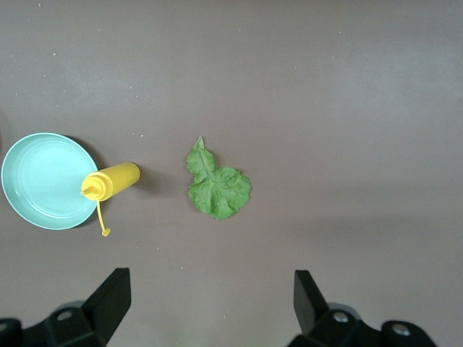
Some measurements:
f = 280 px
Prompt: In a mirrored copy of this image, which would be further right, the green lettuce leaf or the yellow squeeze bottle at (102, 184)?
Response: The yellow squeeze bottle

Prompt: Someone told to hand over the right one of the green lettuce leaf and the yellow squeeze bottle at (102, 184), as seen in this photo, gives the green lettuce leaf. Was that wrong?
Response: No

